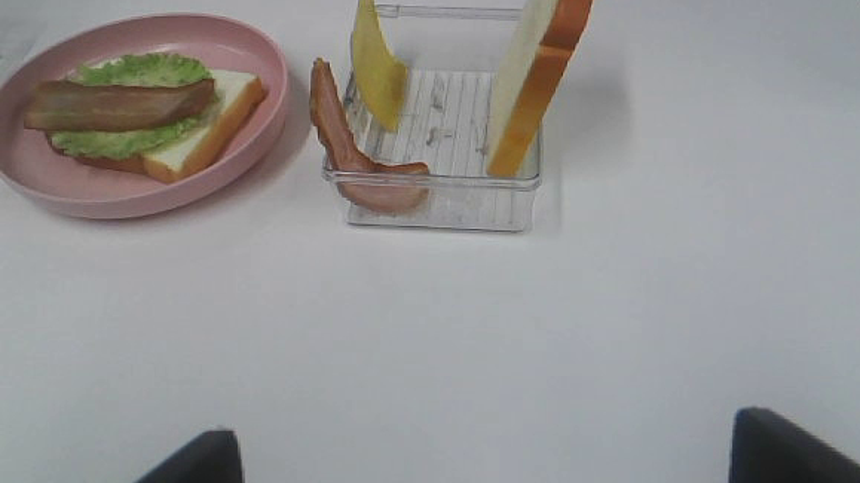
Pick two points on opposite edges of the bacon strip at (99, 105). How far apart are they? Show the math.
Real span: about 11.9 cm
Edge pixels: (28, 106), (206, 104)
Apparent span = sqrt((206 - 28)^2 + (106 - 104)^2) = 178 px
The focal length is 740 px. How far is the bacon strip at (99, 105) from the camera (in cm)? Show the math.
Depth = focal length * real span / apparent span = 740 * 11.9 / 178 = 49.5 cm
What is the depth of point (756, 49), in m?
0.597
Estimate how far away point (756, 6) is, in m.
0.636
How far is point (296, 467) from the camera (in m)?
0.375
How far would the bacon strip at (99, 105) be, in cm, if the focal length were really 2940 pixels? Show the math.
Depth = focal length * real span / apparent span = 2940 * 11.9 / 178 = 196.6 cm
